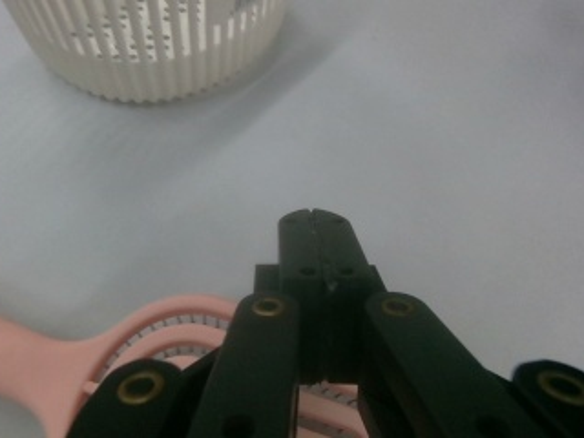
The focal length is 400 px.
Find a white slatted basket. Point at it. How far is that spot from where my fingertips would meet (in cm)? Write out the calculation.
Where the fingertips would meet: pixel (306, 245), depth: about 11.4 cm
White slatted basket: pixel (141, 50), depth: about 17.0 cm
Ahead = object depth - fingertip depth = 17.0 - 11.4 = 5.6 cm
Right of the fingertips: about -6.6 cm
Down from the fingertips: about -8.0 cm
Distance = sqrt(ahead^2 + right^2 + down^2) = sqrt(5.6^2 + (-6.6)^2 + (-8.0)^2) = 11.8 cm
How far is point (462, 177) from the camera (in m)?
0.208
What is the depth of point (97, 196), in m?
0.180
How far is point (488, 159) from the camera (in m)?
0.216
